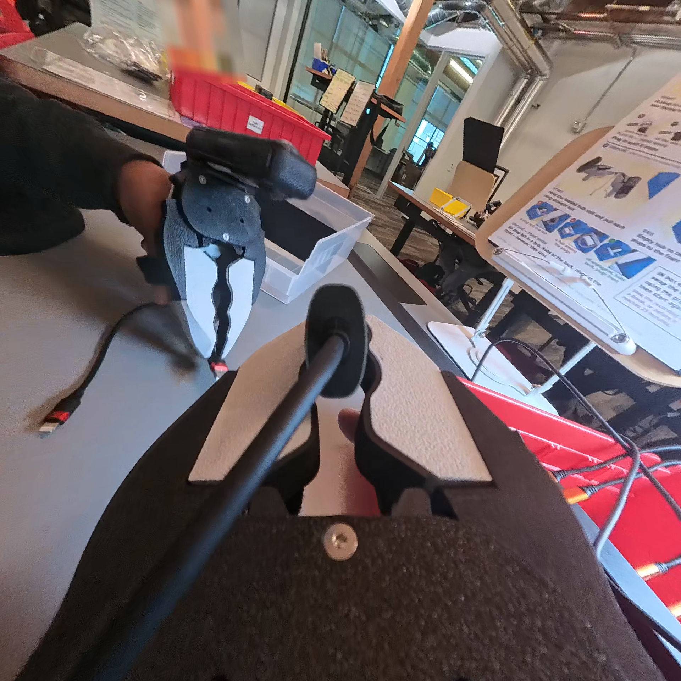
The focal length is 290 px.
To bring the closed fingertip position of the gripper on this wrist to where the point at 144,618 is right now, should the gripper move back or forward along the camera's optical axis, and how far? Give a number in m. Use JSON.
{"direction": "back", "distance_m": 0.103}

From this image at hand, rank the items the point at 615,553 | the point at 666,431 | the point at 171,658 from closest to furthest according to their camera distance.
the point at 171,658
the point at 615,553
the point at 666,431

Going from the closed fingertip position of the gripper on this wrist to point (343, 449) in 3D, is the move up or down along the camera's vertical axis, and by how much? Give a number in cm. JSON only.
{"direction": "down", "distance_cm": 10.5}

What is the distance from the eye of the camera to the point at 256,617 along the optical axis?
4.1 centimetres

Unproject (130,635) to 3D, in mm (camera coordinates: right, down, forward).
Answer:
(-29, 41, 40)

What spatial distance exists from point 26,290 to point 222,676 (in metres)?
0.333

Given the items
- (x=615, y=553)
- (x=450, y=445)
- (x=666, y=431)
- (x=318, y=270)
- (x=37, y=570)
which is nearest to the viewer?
(x=450, y=445)

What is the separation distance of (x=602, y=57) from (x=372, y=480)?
5920mm

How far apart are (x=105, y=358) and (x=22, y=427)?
0.218 feet

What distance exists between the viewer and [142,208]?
0.236m

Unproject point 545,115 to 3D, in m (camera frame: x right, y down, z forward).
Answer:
(2.894, -3.174, 4.029)

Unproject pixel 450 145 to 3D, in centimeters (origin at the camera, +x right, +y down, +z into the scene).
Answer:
(177.9, -314.3, 459.9)

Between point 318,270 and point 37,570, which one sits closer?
point 37,570

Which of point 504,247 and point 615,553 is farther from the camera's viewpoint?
point 504,247

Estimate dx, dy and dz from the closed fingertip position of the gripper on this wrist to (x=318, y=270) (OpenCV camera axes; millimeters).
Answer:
(-32, -97, 285)

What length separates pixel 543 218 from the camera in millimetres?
421

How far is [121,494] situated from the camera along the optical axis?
60 mm

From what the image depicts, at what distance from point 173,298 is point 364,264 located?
0.464m

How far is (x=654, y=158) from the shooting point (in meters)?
0.362

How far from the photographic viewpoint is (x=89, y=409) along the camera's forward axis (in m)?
0.195

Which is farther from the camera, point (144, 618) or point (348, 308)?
point (348, 308)

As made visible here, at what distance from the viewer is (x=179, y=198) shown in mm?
208

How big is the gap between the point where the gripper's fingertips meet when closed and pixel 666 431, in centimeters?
244.8

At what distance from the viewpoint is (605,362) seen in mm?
1309

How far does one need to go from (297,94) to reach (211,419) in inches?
247.25

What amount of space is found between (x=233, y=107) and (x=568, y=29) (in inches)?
201.06

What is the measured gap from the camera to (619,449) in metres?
0.259
